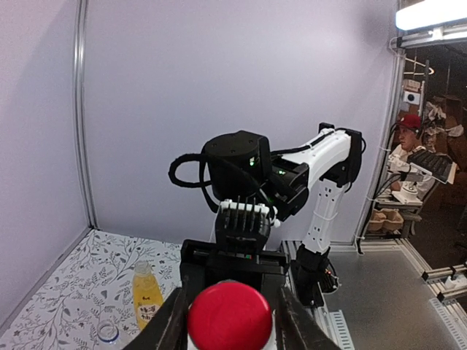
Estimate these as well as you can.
How far is the red cap @ (x=229, y=315) from my fingertips?
Answer: 1.9 cm
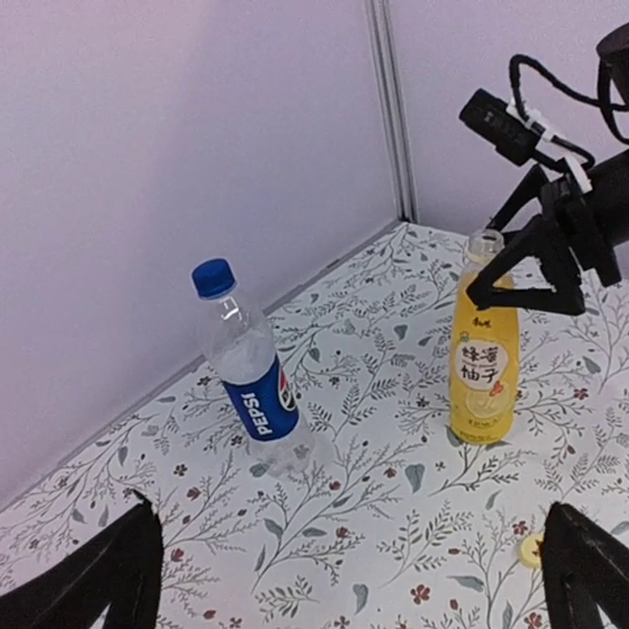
How far is the yellow bottle from my fingertips?
Answer: 27.7 cm
